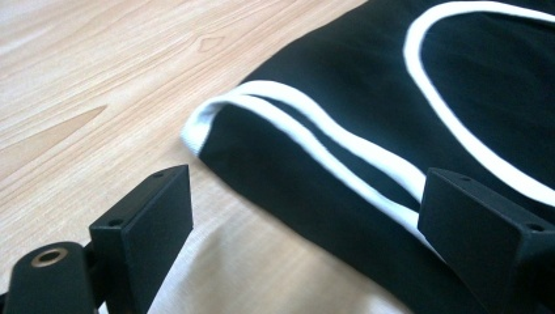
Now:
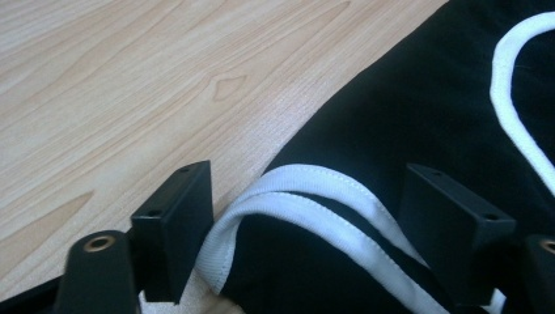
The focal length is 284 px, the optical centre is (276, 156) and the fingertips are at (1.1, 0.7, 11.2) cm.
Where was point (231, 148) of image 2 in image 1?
[211, 81]
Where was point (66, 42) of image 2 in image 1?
[80, 7]
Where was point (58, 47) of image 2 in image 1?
[74, 11]
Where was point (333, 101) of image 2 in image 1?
[290, 45]
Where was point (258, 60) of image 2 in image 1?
[234, 27]
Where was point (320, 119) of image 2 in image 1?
[280, 56]
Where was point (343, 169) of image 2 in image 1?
[292, 83]
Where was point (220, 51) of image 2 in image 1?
[205, 19]
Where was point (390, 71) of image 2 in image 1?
[333, 33]
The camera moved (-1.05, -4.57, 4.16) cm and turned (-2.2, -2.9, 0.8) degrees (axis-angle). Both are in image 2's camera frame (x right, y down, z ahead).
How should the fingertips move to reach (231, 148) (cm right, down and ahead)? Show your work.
Match in image 1: (211, 81)
Lens distortion: small
With the camera's turn undone = (211, 81) rotated by (2.2, 2.9, -0.8) degrees = (224, 71)
Disparity in y = 71 − 148 = -77 px
Pixels from centre = 71 − 156 = -85 px
Depth = (focal length × move down − pixels from centre × move ahead) / disparity = (284 × (-4.57) − (-85) × 4.16) / (-77) = (-1297.88 − (-353.6)) / (-77) = -944.28 / (-77) = 12.3 cm
Right of the camera = (x − centre x) × depth / focal length = (231 − 276) × 12.3 / 284 = -1.9 cm
Down from the camera = (y − centre y) × depth / focal length = (148 − 156) × 12.3 / 284 = -0.3 cm
Offset = (right, down, depth) − fingertips = (-1.9, -0.3, 12.3) − (1.1, 0.7, 11.2) = (-3.0, -1.0, 1.1) cm
Between the fingers? maybe
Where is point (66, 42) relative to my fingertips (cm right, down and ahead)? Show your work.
Match in image 1: (80, 7)
Lens distortion: small
With the camera's turn undone = (80, 7) rotated by (2.2, 2.9, -0.8) degrees = (95, 1)
Disparity in y = 1 − 42 = -41 px
Pixels from centre = 1 − 156 = -155 px
Depth = (focal length × move down − pixels from centre × move ahead) / disparity = (284 × (-4.57) − (-155) × 4.16) / (-41) = (-1297.88 − (-644.8)) / (-41) = -653.08 / (-41) = 15.9 cm
Right of the camera ≈ -11.9 cm
Down from the camera ≈ -6.5 cm
Offset = (right, down, depth) − fingertips = (-11.9, -6.5, 15.9) − (1.1, 0.7, 11.2) = (-13.0, -7.2, 4.7) cm
Between the fingers? no
